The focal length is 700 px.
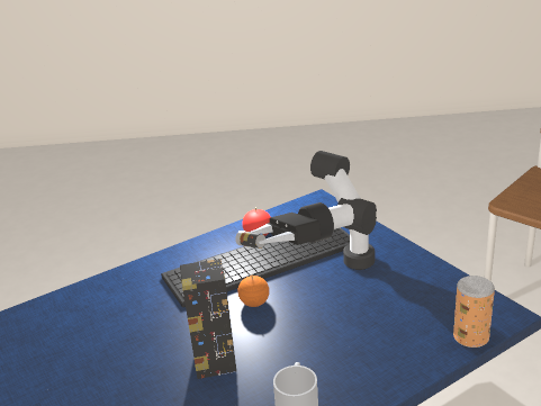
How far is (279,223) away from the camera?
4.078 feet

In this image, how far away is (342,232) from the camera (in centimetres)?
163.6

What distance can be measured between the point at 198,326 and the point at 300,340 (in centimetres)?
22.7

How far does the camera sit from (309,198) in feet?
6.005

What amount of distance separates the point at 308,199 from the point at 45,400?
847mm

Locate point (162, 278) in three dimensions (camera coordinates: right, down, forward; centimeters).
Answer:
(-23.8, 16.6, 154.5)

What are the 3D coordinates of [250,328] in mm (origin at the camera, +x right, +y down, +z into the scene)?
(-40, 248, 1372)

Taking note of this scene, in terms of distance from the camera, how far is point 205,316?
3.925 feet

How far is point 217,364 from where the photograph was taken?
1250mm

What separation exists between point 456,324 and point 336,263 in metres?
0.350

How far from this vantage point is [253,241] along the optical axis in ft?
3.891

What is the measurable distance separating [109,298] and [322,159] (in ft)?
1.811

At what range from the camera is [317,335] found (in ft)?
4.392

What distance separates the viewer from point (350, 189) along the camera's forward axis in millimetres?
1306

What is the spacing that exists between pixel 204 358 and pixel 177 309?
22.8cm

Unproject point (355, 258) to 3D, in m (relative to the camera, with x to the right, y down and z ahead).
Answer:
(0.186, 0.120, 1.508)

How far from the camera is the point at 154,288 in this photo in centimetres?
152.0
